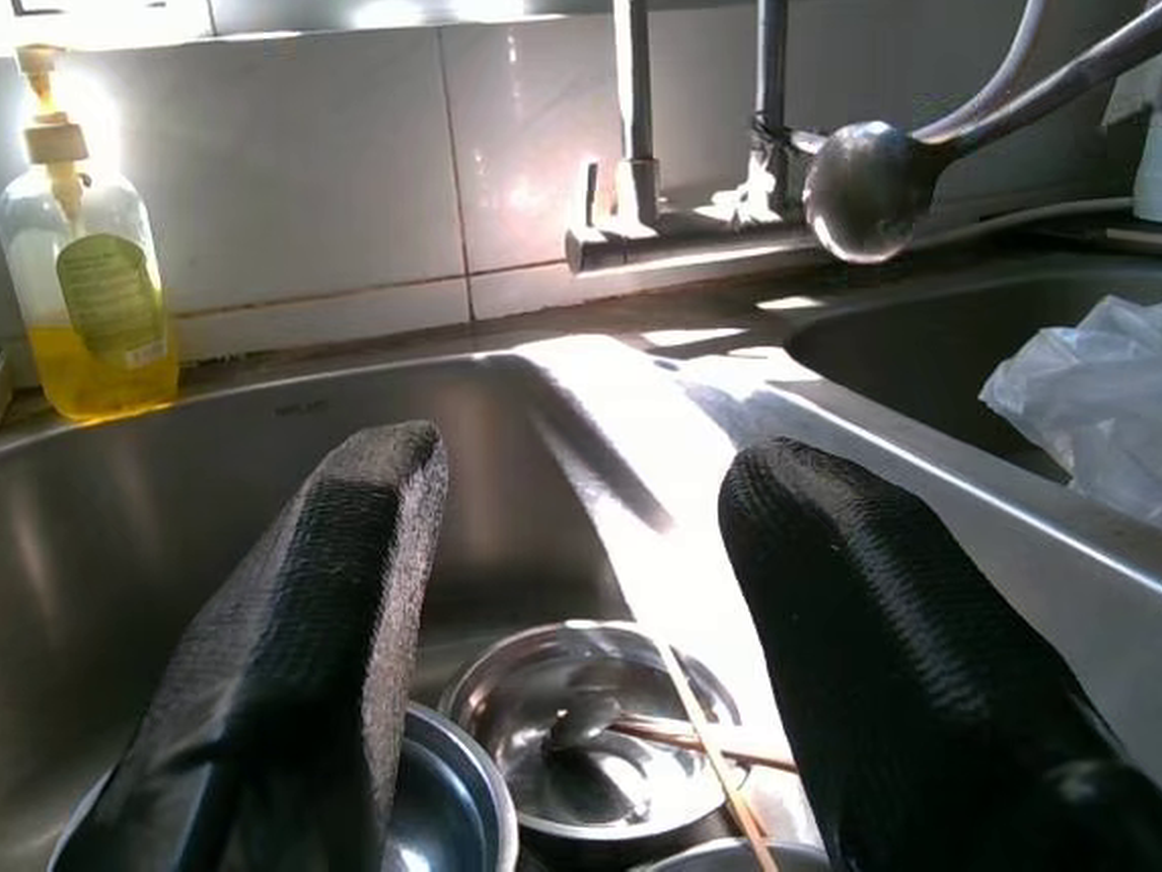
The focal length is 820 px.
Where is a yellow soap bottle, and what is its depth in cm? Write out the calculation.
Location: (69, 218)
Opposite edges: (24, 46), (125, 414)
Span in the image = √((125 - 24)² + (414 - 46)²) = 382 px
True span ≈ 18.8 cm
Distance = focal length · true span / span in the image = 820 · 18.8 / 382 = 40.4 cm
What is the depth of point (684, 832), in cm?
35.8
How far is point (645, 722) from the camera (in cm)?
42.6
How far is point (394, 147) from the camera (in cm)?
50.6
